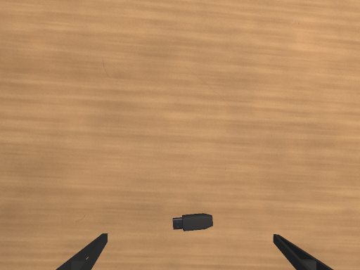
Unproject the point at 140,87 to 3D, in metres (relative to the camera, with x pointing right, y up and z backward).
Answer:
(-0.028, 0.035, -0.153)

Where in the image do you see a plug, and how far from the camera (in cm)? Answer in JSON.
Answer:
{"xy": [193, 222], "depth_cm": 14.9}

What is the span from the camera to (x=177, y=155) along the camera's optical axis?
155mm

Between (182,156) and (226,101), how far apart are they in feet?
0.171

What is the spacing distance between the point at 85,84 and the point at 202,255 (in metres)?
0.151

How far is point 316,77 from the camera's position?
0.161m

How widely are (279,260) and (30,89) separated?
8.74 inches

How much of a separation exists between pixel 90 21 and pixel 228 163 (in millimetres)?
144

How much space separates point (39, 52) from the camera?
0.489ft

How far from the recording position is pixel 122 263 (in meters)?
0.153

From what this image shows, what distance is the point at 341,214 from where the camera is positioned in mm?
163

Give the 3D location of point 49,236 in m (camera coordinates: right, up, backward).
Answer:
(-0.093, -0.072, -0.150)

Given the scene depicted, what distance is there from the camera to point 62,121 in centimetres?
15.0

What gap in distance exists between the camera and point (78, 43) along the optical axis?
0.495ft

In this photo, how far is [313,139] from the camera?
0.161 metres
